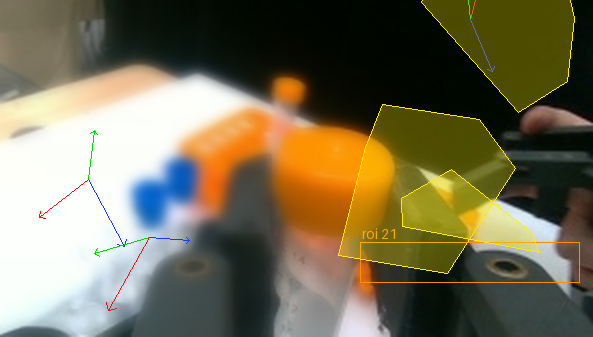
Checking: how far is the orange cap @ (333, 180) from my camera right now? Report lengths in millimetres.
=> Approx. 87 mm.
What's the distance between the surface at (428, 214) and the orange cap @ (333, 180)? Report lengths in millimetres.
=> Approx. 18 mm.
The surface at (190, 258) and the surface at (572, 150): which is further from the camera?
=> The surface at (572, 150).
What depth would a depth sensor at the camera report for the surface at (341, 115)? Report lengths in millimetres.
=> Approx. 1267 mm.
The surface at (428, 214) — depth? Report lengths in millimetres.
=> Approx. 83 mm.
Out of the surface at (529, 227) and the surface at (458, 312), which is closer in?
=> The surface at (458, 312).
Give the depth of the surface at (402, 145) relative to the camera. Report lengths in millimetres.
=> Approx. 1205 mm.
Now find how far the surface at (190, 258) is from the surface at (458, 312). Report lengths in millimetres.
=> Approx. 44 mm.
